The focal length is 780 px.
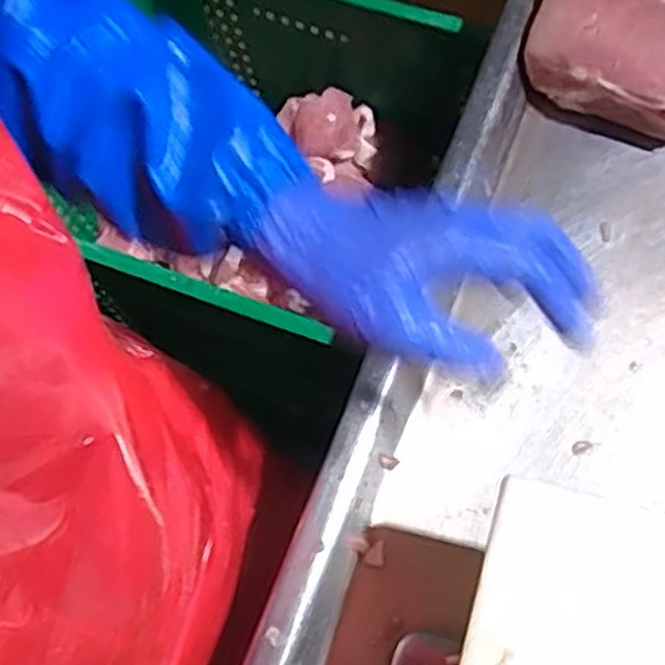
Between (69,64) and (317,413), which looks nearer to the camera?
(69,64)

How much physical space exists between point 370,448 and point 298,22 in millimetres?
514

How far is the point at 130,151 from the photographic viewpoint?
1.264ft

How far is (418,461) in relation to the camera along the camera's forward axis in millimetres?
550

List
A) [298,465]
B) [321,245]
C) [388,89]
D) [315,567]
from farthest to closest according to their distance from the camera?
[298,465] > [388,89] > [315,567] > [321,245]

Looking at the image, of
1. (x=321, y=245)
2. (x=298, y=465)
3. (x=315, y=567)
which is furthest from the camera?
(x=298, y=465)

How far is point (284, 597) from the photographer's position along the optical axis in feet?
1.610

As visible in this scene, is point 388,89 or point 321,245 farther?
point 388,89

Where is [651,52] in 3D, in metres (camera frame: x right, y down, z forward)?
(0.231, -0.200, 0.559)

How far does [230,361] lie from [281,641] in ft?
1.469

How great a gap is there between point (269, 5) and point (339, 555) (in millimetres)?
597

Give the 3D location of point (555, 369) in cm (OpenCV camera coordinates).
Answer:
(16.3, 2.7, 55.1)

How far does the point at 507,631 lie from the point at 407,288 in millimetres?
169

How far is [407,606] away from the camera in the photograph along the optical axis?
1.642ft

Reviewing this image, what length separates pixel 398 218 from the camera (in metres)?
0.375

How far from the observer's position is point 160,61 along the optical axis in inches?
15.08

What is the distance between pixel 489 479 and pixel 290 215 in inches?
10.23

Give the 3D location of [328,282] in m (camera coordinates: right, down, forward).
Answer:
(0.000, -0.022, 0.363)

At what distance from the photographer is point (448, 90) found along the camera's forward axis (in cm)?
81.8

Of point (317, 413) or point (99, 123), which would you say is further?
point (317, 413)

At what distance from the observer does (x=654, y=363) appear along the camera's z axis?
21.43 inches

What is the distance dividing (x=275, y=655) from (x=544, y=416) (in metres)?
0.242

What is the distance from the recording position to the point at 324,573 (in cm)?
49.8
